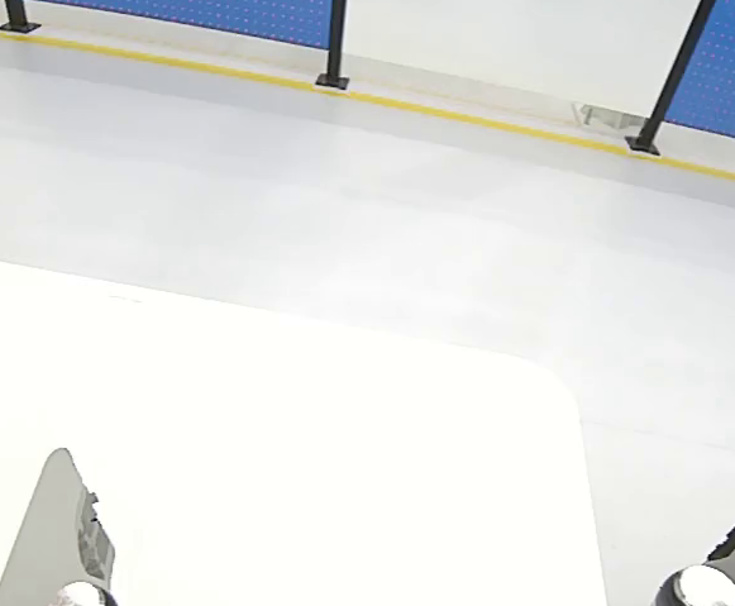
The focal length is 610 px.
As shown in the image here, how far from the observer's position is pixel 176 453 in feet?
1.244

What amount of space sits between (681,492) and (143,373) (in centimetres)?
131.9

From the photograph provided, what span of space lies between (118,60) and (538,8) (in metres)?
1.777

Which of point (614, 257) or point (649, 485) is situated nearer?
point (649, 485)

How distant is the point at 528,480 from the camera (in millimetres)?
388

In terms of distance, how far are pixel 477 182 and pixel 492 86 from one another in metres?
0.730

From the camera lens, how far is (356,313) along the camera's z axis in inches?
66.47

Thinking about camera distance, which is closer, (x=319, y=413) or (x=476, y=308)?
(x=319, y=413)

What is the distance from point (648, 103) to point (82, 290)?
2.852m

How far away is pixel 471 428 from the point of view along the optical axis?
421mm

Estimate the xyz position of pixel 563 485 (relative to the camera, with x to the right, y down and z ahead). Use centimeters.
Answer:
(12.7, 12.3, 38.7)

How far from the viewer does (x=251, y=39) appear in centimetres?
299.5

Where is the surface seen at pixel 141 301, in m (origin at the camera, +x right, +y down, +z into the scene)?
(-0.179, 0.002, 0.491)

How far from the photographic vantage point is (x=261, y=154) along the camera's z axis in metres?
2.341

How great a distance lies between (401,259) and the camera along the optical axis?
1.929 meters

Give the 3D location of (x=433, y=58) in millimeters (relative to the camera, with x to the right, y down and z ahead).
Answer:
(268, -1052, 2840)

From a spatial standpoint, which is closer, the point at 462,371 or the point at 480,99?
the point at 462,371

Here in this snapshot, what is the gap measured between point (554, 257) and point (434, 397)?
1740 millimetres

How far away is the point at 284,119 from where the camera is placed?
102.43 inches

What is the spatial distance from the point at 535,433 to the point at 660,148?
9.552ft

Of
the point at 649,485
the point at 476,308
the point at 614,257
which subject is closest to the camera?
the point at 649,485

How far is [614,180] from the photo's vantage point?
2658 millimetres

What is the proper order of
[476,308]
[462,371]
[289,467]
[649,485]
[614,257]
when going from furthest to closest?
[614,257], [476,308], [649,485], [462,371], [289,467]
